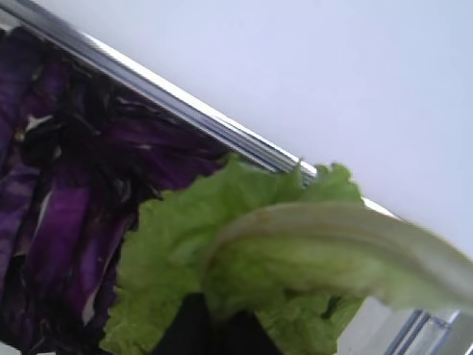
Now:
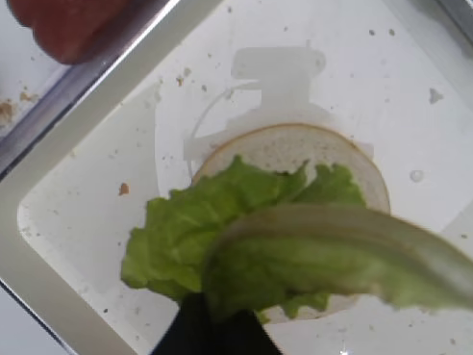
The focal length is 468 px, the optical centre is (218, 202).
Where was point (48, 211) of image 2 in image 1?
out of view
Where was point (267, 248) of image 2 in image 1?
moved
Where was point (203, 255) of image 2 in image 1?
moved
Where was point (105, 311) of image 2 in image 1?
out of view
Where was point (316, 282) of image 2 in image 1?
on the gripper
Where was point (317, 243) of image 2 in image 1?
moved
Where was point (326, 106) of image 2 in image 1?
out of view
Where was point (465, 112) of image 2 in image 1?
out of view
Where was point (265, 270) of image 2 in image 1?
moved
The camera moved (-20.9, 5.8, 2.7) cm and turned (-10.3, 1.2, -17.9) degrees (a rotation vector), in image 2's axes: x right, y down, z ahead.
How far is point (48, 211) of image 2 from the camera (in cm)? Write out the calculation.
Same point in image 1: out of view, so can't triangulate
Depth ≈ 24.6 cm
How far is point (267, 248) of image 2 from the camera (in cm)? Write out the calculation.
Same point in image 1: it moved, so can't triangulate
Depth ≈ 10.7 cm
